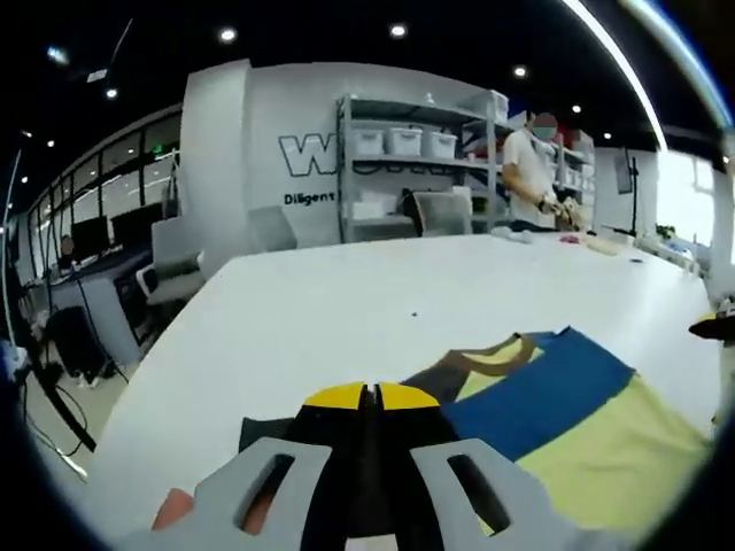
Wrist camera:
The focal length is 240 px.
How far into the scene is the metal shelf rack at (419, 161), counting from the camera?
around 1946 millimetres
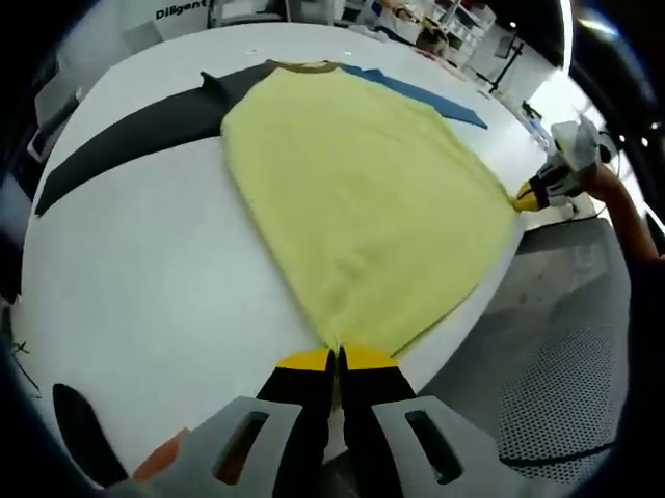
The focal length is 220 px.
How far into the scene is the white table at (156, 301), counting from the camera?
around 103 millimetres
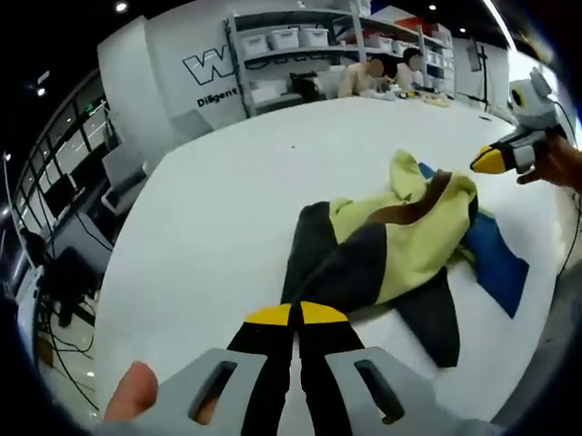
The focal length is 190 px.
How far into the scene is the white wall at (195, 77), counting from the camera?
around 1657 millimetres
